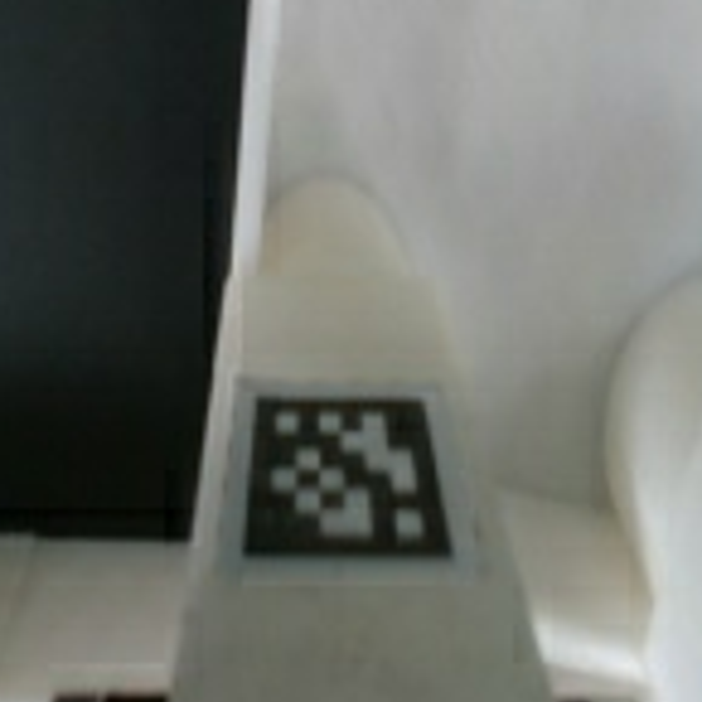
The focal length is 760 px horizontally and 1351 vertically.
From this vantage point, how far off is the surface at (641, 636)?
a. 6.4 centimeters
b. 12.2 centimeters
b
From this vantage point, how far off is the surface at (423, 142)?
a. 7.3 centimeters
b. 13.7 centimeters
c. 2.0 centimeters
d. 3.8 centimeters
b
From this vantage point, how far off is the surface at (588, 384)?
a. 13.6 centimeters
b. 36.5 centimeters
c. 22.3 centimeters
a
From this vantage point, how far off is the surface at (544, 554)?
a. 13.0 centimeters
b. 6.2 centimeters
a
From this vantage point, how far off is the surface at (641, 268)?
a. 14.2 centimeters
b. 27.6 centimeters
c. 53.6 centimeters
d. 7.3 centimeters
a
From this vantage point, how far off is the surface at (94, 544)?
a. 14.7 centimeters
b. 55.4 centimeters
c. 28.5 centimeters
a
